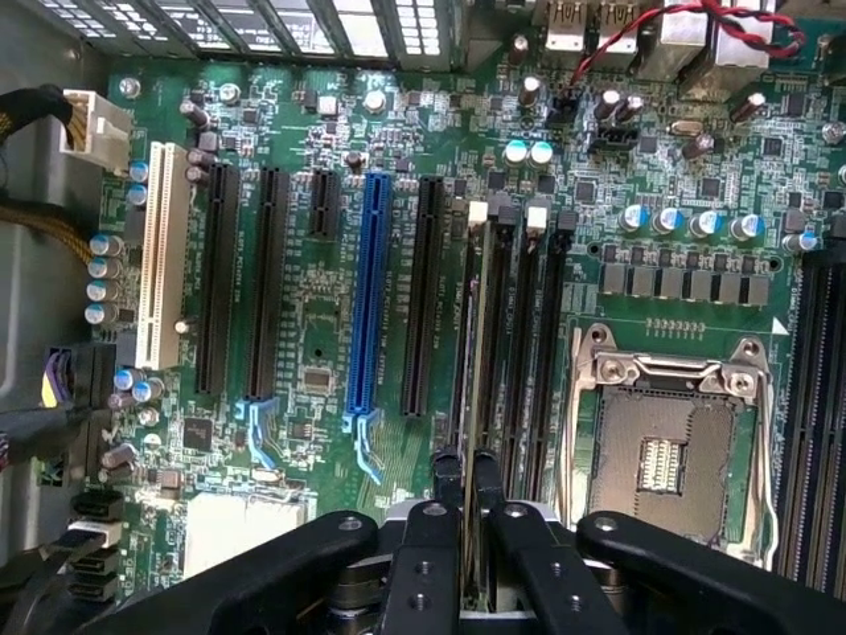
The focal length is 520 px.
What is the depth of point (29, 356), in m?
0.191
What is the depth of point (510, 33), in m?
0.194
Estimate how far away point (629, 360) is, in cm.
19.3
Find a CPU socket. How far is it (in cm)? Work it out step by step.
Pixel: (669, 449)
Edges: (564, 435), (770, 452)
Span in pixels = sqrt((770 - 564)^2 + (452 - 435)^2) = 207 px
True span: about 7.5 cm
Depth = focal length * true span / span in pixels = 520 * 7.5 / 207 = 18.8 cm
